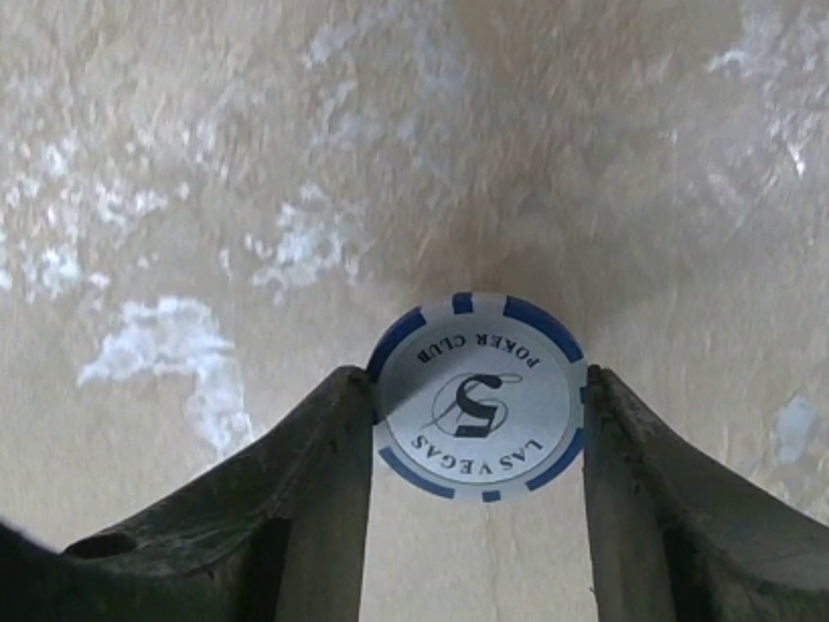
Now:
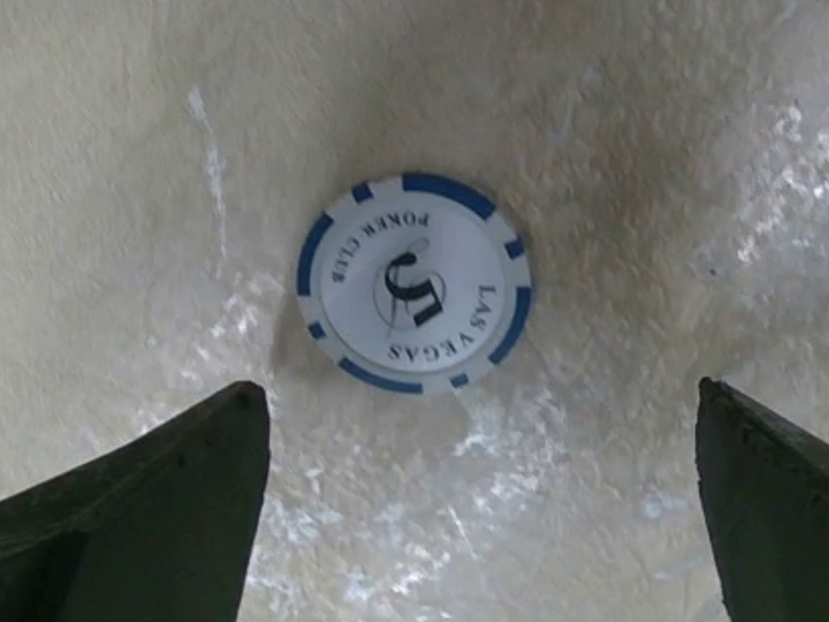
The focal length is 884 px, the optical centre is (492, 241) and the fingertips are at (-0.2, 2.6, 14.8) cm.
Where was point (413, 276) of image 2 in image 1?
out of view
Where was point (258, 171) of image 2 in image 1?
out of view
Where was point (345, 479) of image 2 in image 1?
[570, 66]
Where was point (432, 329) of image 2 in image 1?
out of view
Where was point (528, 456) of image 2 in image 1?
[782, 93]
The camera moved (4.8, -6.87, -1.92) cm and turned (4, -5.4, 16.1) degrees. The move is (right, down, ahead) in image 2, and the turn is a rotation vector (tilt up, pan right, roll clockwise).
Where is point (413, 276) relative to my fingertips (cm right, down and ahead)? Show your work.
Match in image 1: out of view, so can't triangulate
Depth ≈ 14.8 cm
Right of the camera = (x − centre x) × depth / focal length = (413 − 492) × 14.8 / 884 = -1.3 cm
Down from the camera = (y − centre y) × depth / focal length = (276 − 241) × 14.8 / 884 = 0.6 cm
Offset = (right, down, depth) − fingertips = (-1.3, 0.6, 14.8) − (-0.2, 2.6, 14.8) = (-1.1, -2.0, 0.0) cm
If I closed now, would that point be between the fingertips? maybe
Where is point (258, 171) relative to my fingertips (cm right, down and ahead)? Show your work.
Match in image 1: out of view, so can't triangulate
Depth ≈ 14.6 cm
Right of the camera = (x − centre x) × depth / focal length = (258 − 492) × 14.6 / 884 = -3.9 cm
Down from the camera = (y − centre y) × depth / focal length = (171 − 241) × 14.6 / 884 = -1.2 cm
Offset = (right, down, depth) − fingertips = (-3.9, -1.2, 14.6) − (-0.2, 2.6, 14.8) = (-3.7, -3.8, -0.2) cm
If I closed now, would that point be between the fingertips? no
